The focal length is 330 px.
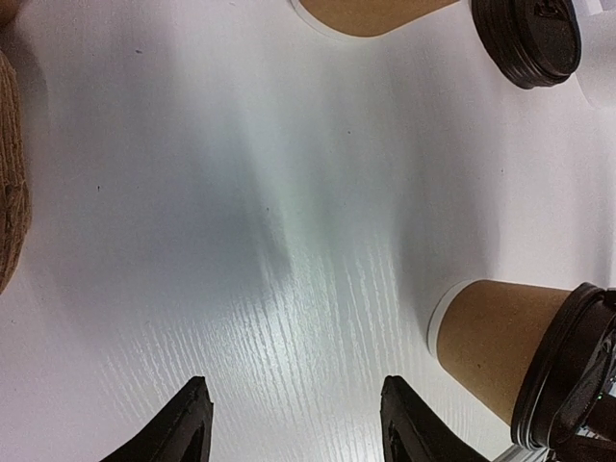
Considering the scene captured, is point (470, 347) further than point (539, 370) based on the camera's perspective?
Yes

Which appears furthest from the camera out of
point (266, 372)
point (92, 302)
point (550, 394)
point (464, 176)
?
point (464, 176)

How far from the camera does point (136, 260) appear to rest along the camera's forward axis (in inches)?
5.26

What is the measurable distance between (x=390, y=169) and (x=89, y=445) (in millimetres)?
231

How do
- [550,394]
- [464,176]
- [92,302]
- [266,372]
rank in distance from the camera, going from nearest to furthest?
[550,394] → [92,302] → [266,372] → [464,176]

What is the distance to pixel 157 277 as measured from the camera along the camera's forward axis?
0.137 m

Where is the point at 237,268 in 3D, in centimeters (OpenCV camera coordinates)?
(-2.8, 2.0, 14.8)

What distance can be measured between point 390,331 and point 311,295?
56 mm

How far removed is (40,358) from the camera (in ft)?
0.397

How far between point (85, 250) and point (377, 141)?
152mm

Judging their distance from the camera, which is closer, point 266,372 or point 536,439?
point 536,439

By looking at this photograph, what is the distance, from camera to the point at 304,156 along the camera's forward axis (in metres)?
0.152

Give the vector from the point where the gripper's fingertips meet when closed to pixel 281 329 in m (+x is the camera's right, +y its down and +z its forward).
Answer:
(-0.008, -0.001, 0.065)

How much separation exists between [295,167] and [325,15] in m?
0.075

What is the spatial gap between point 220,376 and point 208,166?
0.103 m

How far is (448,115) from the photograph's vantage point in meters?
0.175

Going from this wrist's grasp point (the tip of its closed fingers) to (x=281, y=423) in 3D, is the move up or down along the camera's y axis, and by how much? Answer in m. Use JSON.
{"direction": "down", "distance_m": 0.061}

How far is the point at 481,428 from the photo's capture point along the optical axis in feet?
0.749

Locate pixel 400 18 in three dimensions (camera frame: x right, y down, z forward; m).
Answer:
(0.044, -0.090, 0.118)

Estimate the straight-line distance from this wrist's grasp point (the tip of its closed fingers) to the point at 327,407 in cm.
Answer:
9.7

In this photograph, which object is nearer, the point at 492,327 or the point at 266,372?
the point at 492,327

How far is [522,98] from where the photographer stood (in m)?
0.197

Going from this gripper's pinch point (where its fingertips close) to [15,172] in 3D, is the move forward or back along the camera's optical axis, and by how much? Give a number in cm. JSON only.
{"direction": "back", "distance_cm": 1.9}

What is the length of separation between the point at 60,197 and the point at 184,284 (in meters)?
0.071

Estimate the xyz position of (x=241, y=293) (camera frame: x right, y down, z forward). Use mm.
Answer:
(-27, 32, 150)

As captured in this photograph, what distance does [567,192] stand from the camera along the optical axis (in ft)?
0.747

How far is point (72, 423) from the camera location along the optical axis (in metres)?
0.128
